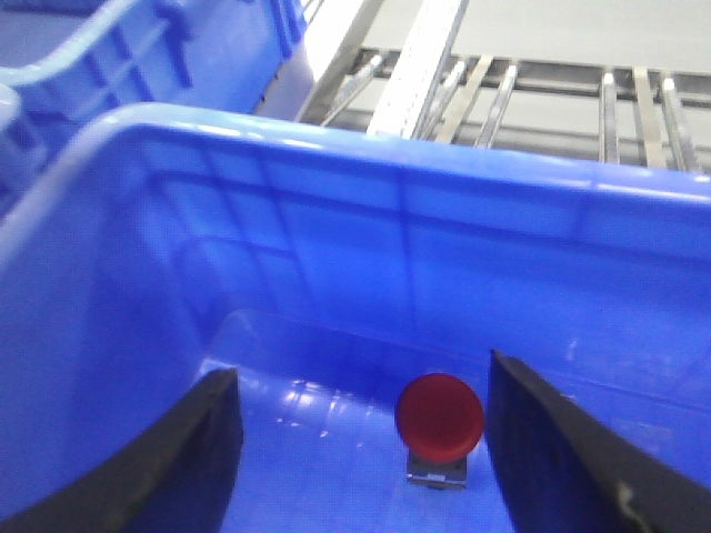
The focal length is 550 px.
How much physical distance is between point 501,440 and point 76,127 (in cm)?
29.3

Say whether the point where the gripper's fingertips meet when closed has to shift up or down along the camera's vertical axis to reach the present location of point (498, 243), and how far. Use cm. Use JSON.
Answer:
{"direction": "up", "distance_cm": 3.6}

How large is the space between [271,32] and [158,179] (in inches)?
11.05

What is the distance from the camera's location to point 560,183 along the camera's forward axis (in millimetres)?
199

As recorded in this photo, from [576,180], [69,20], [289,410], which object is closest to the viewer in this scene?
[576,180]

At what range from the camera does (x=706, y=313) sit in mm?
230

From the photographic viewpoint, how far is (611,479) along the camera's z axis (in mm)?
71

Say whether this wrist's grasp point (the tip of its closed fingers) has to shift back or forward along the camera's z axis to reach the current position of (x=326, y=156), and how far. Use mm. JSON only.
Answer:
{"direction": "forward", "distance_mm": 108}

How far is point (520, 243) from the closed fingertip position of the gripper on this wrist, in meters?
0.137

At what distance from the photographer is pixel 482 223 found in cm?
22.7

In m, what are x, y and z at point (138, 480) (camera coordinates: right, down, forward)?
(-0.029, 0.030, 0.074)

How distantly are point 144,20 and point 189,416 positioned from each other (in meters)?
0.315

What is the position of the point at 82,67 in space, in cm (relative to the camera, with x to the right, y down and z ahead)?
(-14.6, -10.1, 29.9)

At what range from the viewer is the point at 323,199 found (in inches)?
9.72

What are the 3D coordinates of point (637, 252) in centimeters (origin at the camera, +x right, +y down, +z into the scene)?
(11.0, 0.0, 21.4)

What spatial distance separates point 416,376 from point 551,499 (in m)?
0.247

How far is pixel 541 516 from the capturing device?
0.089 meters

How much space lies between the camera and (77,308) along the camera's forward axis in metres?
0.247

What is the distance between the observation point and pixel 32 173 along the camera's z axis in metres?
0.284

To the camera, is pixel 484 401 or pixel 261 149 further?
pixel 484 401

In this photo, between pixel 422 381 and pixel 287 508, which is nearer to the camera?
pixel 422 381

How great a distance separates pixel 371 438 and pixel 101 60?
26.3 centimetres

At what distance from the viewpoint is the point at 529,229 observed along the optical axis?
22.1 cm

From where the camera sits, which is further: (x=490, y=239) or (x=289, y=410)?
(x=289, y=410)

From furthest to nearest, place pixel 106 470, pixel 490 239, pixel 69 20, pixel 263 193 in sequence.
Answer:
pixel 69 20
pixel 263 193
pixel 490 239
pixel 106 470

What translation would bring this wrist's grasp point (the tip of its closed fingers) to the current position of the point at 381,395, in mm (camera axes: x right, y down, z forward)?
(15, 53, 211)

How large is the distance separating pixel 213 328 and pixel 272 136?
0.169 metres
